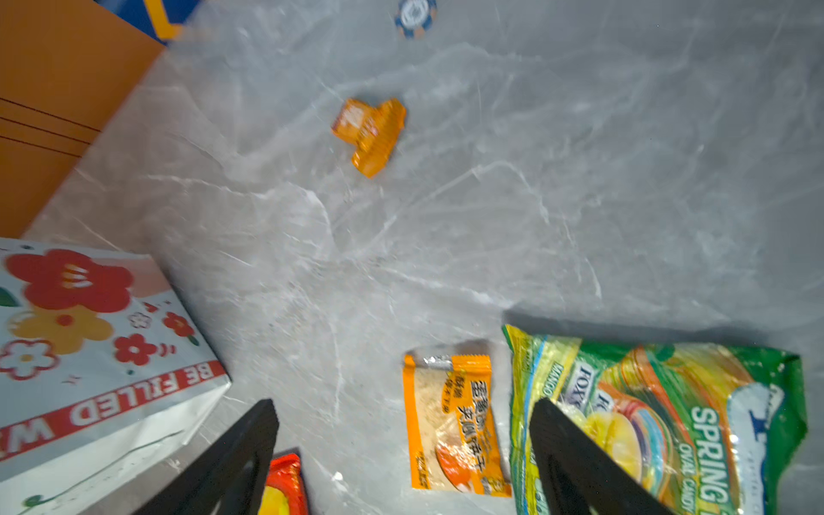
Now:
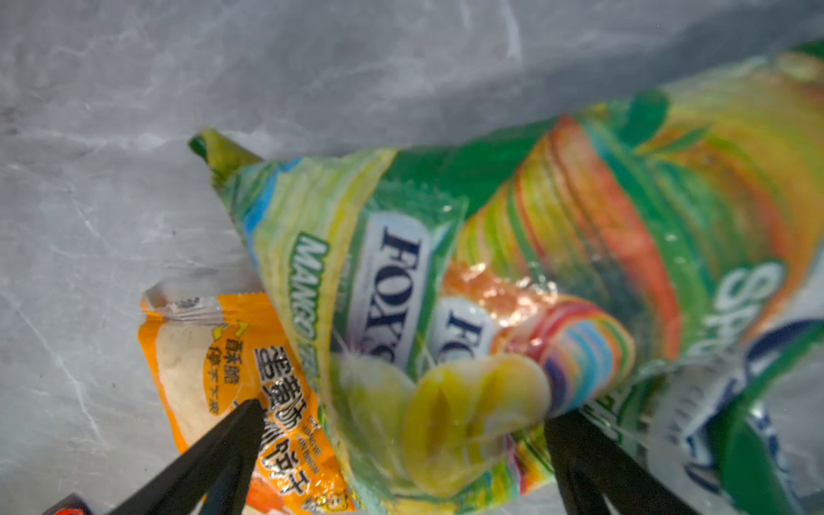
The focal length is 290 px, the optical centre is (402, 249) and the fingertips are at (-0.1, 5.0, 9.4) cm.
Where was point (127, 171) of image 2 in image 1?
[419, 292]
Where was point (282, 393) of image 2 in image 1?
[481, 405]
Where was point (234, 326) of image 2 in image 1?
[458, 370]
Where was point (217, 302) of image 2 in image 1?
[449, 359]
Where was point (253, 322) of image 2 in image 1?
[467, 371]
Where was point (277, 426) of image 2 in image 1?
[473, 426]
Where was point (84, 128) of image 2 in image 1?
[409, 273]
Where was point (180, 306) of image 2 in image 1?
[429, 360]
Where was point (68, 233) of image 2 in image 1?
[378, 308]
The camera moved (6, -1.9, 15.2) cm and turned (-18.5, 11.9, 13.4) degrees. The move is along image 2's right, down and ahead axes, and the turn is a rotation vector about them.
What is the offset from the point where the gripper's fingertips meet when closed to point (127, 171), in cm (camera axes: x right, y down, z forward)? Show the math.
Match in image 1: (419, 292)
Lens distortion: small
With the camera's turn undone = (419, 292) rotated by (18.5, -11.9, -13.4) degrees = (357, 200)
Disparity in x = 357 − 127 = 230 px
Pixels from centre = 357 − 402 = -45 px
Depth = (focal length × move right − pixels from centre × move ahead) ÷ disparity = (290 × 6 − (-45) × 15.2) ÷ 230 = (1740 − (-684)) ÷ 230 = 2424 ÷ 230 = 10.5 cm
Right of the camera = (x − centre x) × depth ÷ focal length = (127 − 402) × 10.5 ÷ 290 = -10.0 cm
Down from the camera = (y − centre y) × depth ÷ focal length = (171 − 249) × 10.5 ÷ 290 = -2.8 cm
Offset = (right, down, depth) − fingertips = (-10.0, -2.8, 10.5) − (-0.1, 5.0, 9.4) = (-9.9, -7.8, 1.1) cm
If I closed now, would that point be between the fingertips? no
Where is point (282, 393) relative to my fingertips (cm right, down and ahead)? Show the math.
Match in image 1: (481, 405)
Lens distortion: small
With the camera's turn undone = (481, 405) rotated by (18.5, -11.9, -13.4) degrees = (434, 283)
Disparity in x = 434 − 282 = 152 px
Pixels from centre = 434 − 402 = 32 px
Depth = (focal length × move right − pixels from centre × move ahead) ÷ disparity = (290 × 6 − 32 × 15.2) ÷ 152 = (1740 − 486.4) ÷ 152 = 1253.6 ÷ 152 = 8.2 cm
Right of the camera ≈ -3.4 cm
Down from the camera ≈ 3.8 cm
Offset = (right, down, depth) − fingertips = (-3.4, 3.8, 8.2) − (-0.1, 5.0, 9.4) = (-3.3, -1.2, -1.2) cm
If I closed now, would that point be between the fingertips? maybe
